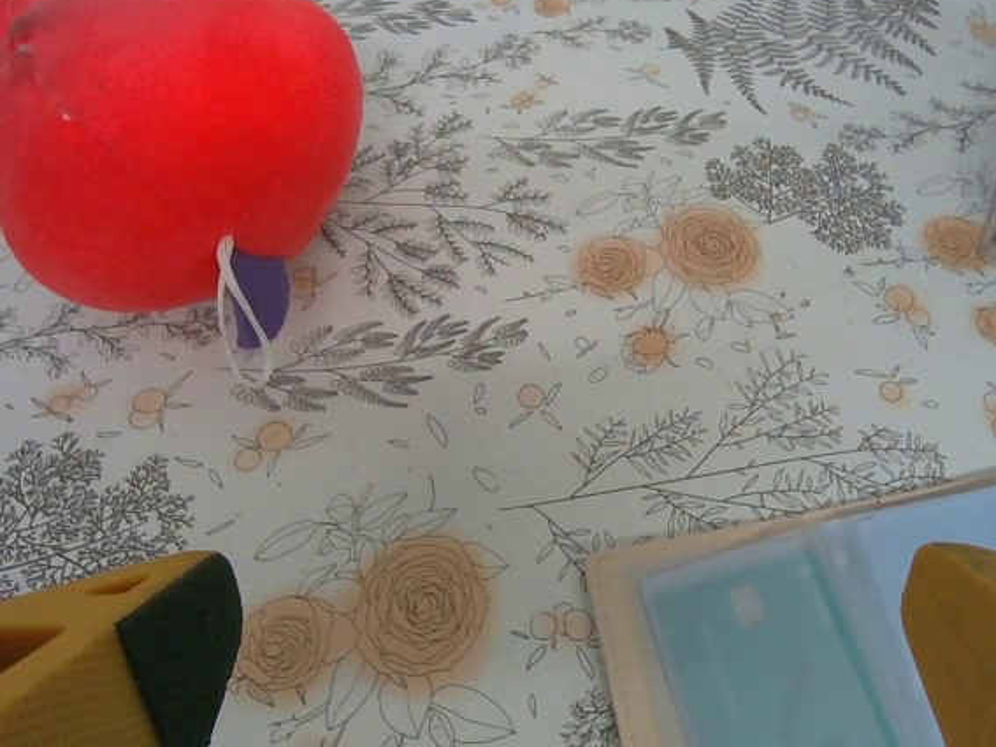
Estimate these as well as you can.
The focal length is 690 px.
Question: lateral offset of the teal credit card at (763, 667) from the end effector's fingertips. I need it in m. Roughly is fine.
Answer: 0.06m to the right

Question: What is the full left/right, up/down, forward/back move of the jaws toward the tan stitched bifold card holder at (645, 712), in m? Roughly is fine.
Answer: 0.02m to the right; 0.12m down; 0.06m forward

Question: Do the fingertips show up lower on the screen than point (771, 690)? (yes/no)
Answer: no

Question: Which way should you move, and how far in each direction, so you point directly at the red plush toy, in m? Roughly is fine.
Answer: 0.11m to the left; 0.04m up

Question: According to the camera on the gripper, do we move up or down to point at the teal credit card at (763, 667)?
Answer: down

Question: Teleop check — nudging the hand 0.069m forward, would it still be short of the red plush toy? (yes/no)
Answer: yes

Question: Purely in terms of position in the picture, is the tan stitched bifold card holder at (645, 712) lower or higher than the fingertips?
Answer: lower

